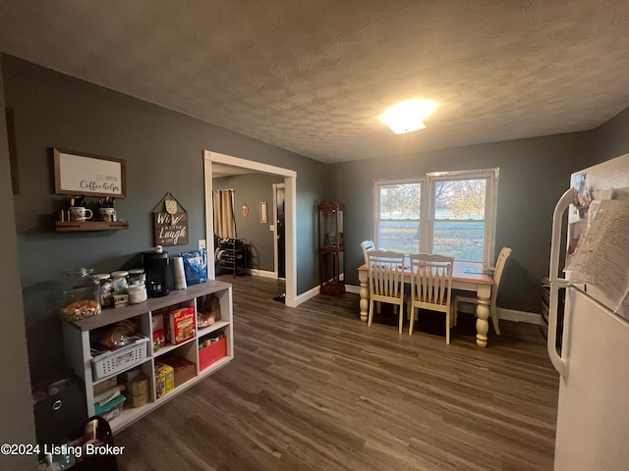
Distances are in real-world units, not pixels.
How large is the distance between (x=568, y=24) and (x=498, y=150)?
2378 millimetres

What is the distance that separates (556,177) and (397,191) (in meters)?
1.89

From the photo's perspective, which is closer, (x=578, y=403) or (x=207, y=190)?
(x=578, y=403)

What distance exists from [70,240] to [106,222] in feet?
0.77

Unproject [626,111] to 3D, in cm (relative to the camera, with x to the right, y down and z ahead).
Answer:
(275, -109, 214)

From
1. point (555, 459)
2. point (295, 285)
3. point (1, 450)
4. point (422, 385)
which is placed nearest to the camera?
point (1, 450)

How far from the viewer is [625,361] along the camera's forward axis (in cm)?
62

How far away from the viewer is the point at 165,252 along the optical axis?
6.39ft

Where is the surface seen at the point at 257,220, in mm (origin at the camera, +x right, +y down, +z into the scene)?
(-1286, -347, 5523)

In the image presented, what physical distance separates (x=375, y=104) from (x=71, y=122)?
220 centimetres

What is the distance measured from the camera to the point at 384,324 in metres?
3.13

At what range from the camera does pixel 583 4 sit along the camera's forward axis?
3.44 feet

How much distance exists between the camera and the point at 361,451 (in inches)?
57.3

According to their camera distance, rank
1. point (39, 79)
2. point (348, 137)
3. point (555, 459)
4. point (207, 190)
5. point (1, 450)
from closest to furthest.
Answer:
point (1, 450) → point (555, 459) → point (39, 79) → point (207, 190) → point (348, 137)

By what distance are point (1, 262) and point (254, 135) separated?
2430 mm

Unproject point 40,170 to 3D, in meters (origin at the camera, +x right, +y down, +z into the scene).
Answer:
(-1.69, -0.40, 1.50)

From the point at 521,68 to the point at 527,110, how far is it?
91 cm

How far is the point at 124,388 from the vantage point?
1.75 meters

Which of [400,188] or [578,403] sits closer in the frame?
[578,403]

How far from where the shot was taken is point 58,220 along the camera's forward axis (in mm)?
1536

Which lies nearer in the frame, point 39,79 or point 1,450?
point 1,450

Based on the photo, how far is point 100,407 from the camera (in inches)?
61.1

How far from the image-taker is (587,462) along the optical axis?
2.58 feet
